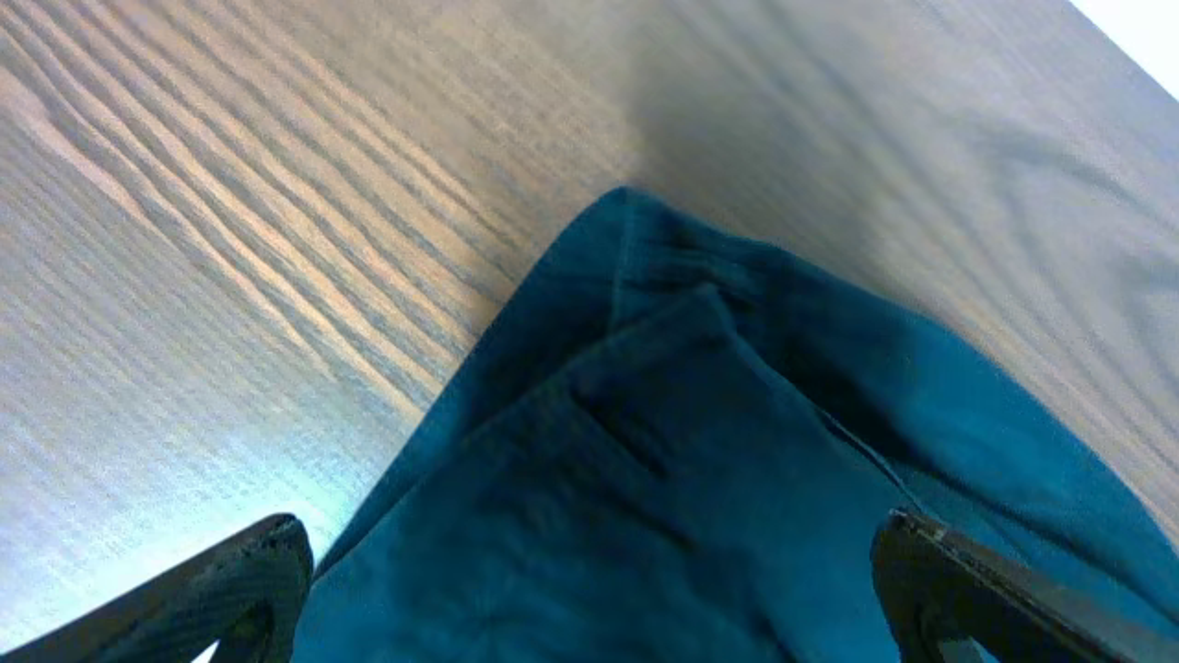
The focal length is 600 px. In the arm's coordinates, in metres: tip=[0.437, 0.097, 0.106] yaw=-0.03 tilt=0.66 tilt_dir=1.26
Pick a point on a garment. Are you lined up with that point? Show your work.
Garment: pixel (702, 406)
Where the gripper would land if lowered vertically: (519, 485)
Gap right in the image ~ 0.066 m
Gap up in the image ~ 0.028 m
Image right, in the arm's axes = (cos(yaw), sin(yaw)) = (cos(-0.03), sin(-0.03)) = (1.000, -0.030)
Image up, in the arm's axes = (-sin(yaw), cos(yaw)) = (0.030, 1.000)
Move = gap right * image right + gap up * image up = 0.066 * (1.000, -0.030) + 0.028 * (0.030, 1.000) = (0.067, 0.026) m
New position = tip + move = (0.437, 0.097) + (0.067, 0.026) = (0.504, 0.123) m
Length of the move = sqrt(0.067**2 + 0.026**2) = 0.072 m
Lined up (within 0.02 m)? 0.072 >= 0.02, so no
